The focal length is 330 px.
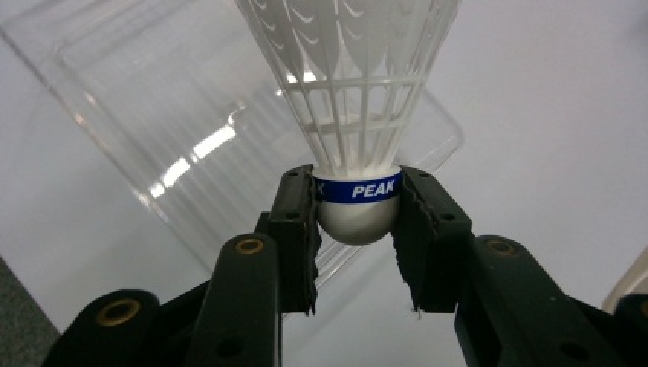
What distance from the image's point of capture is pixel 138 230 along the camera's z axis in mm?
232

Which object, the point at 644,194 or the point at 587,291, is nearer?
the point at 587,291

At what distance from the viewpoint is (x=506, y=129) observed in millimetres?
287

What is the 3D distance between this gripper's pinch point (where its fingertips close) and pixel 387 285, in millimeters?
157

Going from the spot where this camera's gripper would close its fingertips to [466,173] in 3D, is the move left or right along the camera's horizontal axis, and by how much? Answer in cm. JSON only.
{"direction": "right", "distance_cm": 10.9}

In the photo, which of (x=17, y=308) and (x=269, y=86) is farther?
(x=17, y=308)

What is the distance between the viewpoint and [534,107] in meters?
0.295

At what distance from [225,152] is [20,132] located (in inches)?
5.56

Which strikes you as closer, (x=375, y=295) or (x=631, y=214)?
(x=375, y=295)

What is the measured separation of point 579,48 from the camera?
0.313 metres

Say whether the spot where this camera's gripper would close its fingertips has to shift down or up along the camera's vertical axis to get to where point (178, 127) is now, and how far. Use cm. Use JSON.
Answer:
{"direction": "up", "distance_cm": 5.0}

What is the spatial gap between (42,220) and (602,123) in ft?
1.517

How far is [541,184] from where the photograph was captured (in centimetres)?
28.3

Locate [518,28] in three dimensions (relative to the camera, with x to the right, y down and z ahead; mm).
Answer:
(182, -145, 307)

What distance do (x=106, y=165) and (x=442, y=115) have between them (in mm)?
264

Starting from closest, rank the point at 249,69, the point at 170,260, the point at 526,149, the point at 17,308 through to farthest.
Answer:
the point at 170,260, the point at 249,69, the point at 526,149, the point at 17,308

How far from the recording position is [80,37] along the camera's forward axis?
9.77 inches

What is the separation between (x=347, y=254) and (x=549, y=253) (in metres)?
0.171

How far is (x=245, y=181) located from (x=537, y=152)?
0.818 feet

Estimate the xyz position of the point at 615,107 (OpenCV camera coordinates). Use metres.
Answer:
(0.271, -0.071, 0.307)

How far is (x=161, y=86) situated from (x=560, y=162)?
1.108ft

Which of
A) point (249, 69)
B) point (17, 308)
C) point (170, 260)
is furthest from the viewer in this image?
point (17, 308)

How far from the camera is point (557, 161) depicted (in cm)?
28.9

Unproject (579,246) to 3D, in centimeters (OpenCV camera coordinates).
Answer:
(21.6, 5.3, 27.8)

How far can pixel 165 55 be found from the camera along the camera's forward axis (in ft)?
0.838

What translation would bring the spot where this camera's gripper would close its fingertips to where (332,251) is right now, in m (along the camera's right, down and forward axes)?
(-0.003, 0.043, 0.135)

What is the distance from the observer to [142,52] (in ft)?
0.831
